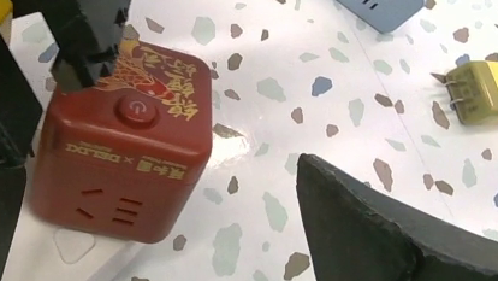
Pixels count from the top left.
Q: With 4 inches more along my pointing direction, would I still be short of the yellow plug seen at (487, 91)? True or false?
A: true
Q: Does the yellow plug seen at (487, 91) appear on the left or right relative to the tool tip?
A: right
